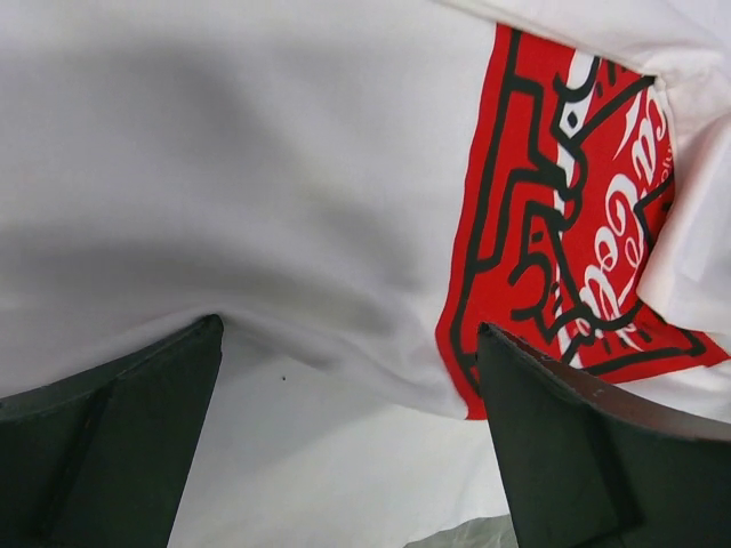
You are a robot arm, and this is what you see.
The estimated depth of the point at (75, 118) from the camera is 0.115m.
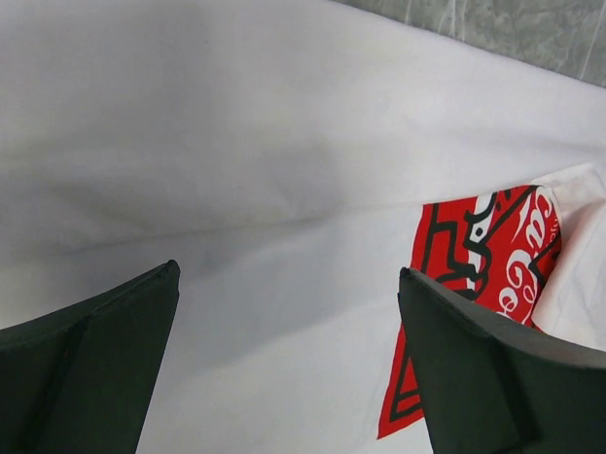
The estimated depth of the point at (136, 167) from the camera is 0.142m.
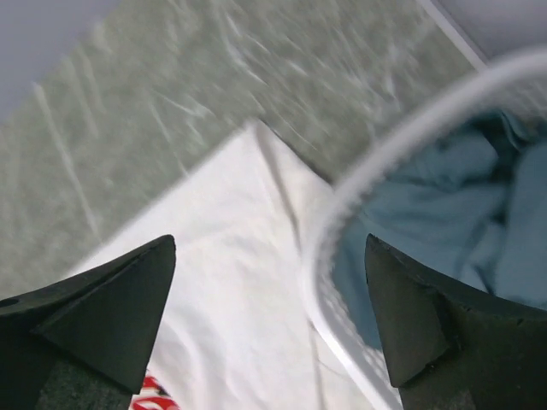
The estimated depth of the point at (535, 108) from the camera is 0.223m.
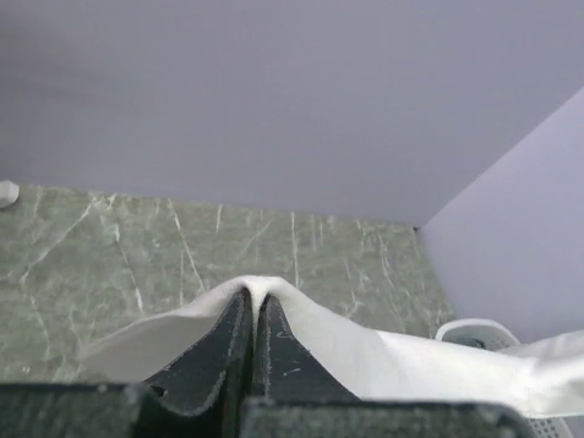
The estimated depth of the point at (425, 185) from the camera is 0.971m.
